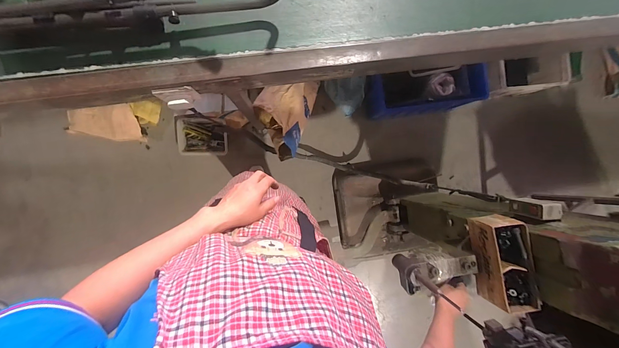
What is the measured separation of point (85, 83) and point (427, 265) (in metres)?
0.867

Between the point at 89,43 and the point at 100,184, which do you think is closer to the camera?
the point at 89,43

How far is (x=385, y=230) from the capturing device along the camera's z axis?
133.2 centimetres

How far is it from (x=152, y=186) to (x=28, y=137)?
1.971 ft

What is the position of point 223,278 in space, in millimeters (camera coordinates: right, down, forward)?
(-79, 96, 246)

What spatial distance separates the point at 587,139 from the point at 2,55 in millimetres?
2685

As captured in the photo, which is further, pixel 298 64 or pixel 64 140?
pixel 64 140

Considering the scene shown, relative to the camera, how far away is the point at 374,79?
4.011 feet

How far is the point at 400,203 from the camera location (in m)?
1.248

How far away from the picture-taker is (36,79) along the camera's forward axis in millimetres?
560

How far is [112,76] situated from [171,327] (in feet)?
1.955

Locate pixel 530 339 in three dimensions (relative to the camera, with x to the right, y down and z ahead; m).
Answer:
(0.271, 0.204, 0.328)

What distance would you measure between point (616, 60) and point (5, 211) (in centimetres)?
308.5

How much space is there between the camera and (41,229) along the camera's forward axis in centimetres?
129.7

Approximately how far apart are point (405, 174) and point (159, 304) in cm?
136.9

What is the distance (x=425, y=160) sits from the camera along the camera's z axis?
4.618 ft

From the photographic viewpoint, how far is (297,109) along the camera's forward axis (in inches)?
42.91

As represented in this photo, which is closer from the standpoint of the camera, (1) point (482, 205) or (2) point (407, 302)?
(1) point (482, 205)

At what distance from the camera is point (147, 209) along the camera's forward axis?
1351mm

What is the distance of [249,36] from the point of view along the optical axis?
60.7 cm

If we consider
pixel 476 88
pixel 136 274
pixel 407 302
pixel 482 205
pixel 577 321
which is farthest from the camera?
pixel 407 302

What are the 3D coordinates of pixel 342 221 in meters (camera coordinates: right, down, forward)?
(0.169, 0.244, 1.384)

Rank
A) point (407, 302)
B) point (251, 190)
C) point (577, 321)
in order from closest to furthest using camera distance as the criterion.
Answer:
point (251, 190) < point (577, 321) < point (407, 302)
